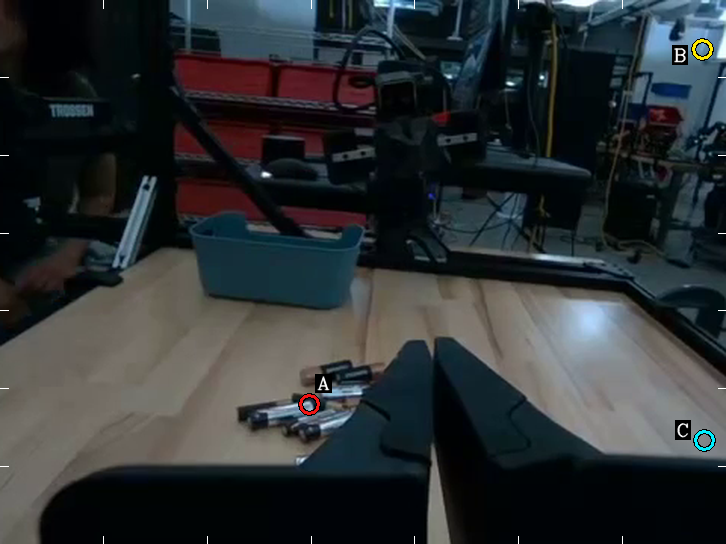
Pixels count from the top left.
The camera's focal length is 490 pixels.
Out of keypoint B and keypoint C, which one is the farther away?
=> keypoint B
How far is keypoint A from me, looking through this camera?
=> approx. 38.9 centimeters
